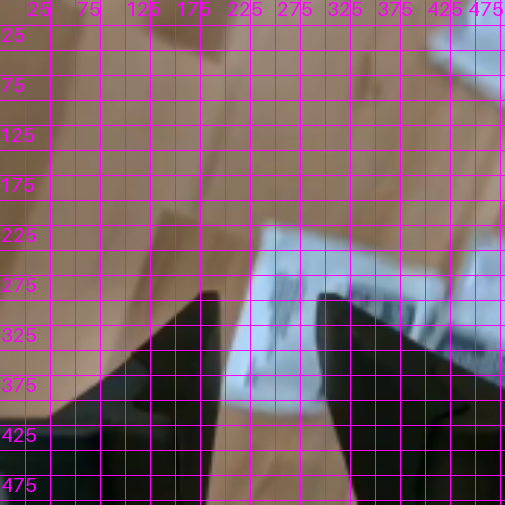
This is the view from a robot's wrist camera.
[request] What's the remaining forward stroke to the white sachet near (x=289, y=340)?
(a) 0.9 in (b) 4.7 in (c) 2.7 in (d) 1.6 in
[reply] a
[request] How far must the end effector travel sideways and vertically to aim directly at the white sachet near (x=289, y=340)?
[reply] right 0.3 in, down 0.8 in
